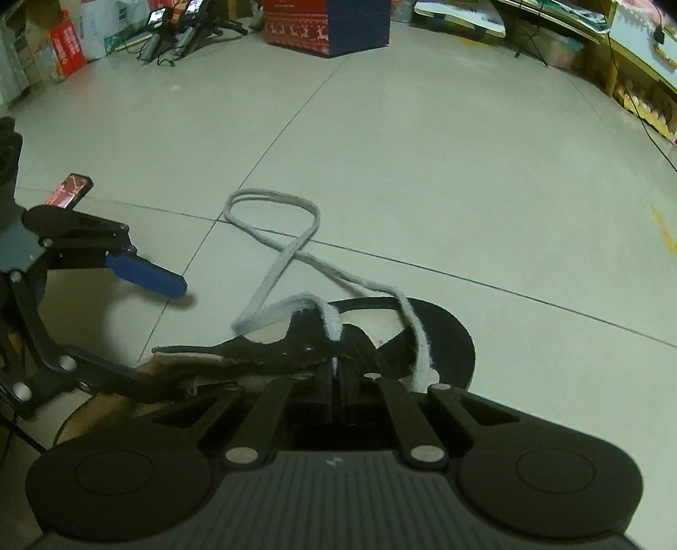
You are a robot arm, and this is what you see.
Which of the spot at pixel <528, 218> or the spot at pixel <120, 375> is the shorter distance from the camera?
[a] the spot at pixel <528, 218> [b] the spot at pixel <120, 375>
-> [b] the spot at pixel <120, 375>
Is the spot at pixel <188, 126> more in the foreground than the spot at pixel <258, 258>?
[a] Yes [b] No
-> [b] No
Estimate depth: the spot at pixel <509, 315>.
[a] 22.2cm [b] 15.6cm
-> [a] 22.2cm
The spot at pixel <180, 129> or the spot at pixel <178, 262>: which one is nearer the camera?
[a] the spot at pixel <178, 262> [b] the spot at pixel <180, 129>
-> [a] the spot at pixel <178, 262>
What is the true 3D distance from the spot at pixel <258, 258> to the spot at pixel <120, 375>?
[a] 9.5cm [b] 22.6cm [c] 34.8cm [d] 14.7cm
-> [d] 14.7cm
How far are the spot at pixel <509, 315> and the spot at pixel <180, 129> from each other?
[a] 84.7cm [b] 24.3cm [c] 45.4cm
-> [c] 45.4cm
